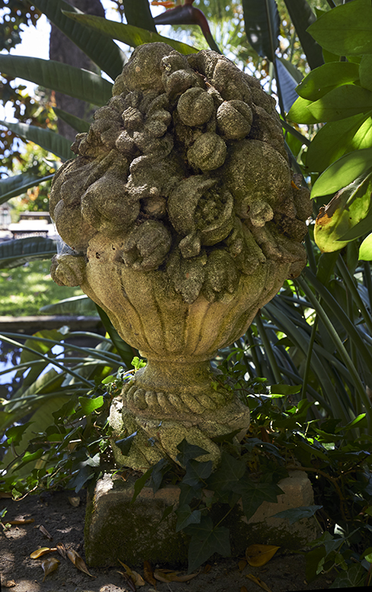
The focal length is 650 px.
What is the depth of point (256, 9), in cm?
147.0
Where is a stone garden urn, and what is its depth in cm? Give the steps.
Location: (180, 235)
Opposite edges: (174, 458), (187, 56)
Span in the image = sqrt((187 - 174)^2 + (458 - 56)^2) = 402 px
Real span ≈ 66.8 cm
Depth = focal length * real span / span in the image = 650 * 66.8 / 402 = 108.0 cm
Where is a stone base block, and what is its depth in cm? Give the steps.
Location: (170, 545)
Opposite edges: (85, 529), (313, 518)
Span in the image = sqrt((313 - 85)^2 + (529 - 518)^2) = 228 px
Real span ≈ 38.5 cm
Depth = focal length * real span / span in the image = 650 * 38.5 / 228 = 109.8 cm
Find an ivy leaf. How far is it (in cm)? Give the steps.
Location: (207, 543)
Opposite edges: (188, 573), (220, 526)
Span in the image = sqrt((220 - 188)^2 + (573 - 526)^2) = 57 px
Real span ≈ 8.7 cm
Depth = focal length * real span / span in the image = 650 * 8.7 / 57 = 99.2 cm
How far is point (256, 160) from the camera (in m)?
1.046
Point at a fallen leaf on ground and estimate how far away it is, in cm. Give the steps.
Location: (172, 576)
Opposite edges: (153, 574), (194, 576)
Span in the image = sqrt((194 - 153)^2 + (576 - 574)^2) = 41 px
Real span ≈ 6.7 cm
Depth = focal length * real span / span in the image = 650 * 6.7 / 41 = 106.2 cm
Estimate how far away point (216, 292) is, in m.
1.035
